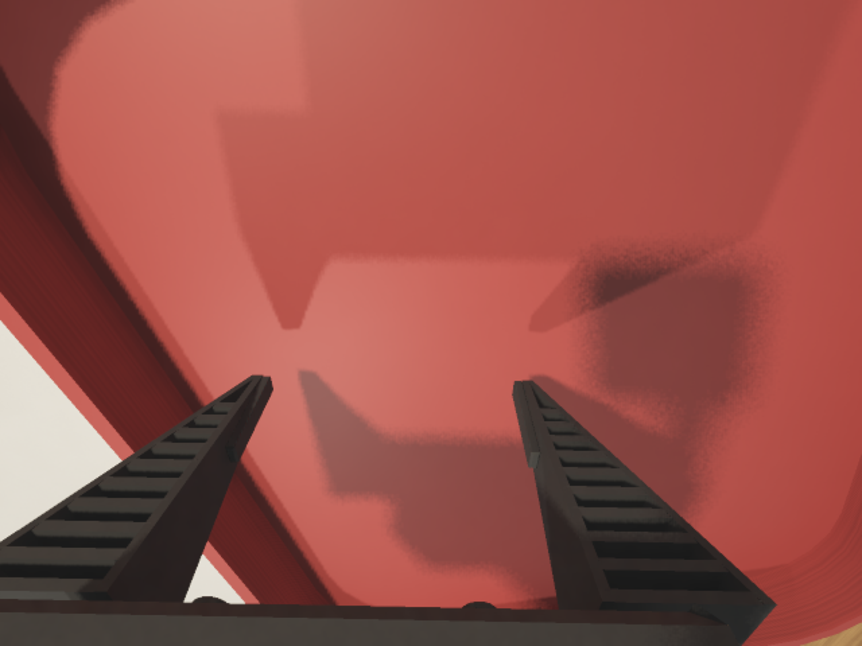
The tray at x=455, y=272 - right of the hand or not? (Y/N) -> Y
Check: the spot at x=472, y=125 lies to the left of the end effector? (Y/N) -> N
Would the spot at x=407, y=162 remain out ahead of the end effector after it moves 0.033 m forward? (Y/N) -> N
how far sideways is the spot at x=854, y=238 from the tool tip -> 0.125 m to the right to line up with the spot at x=854, y=238.
Depth reading at the tray at x=455, y=272? -> About 0.122 m.
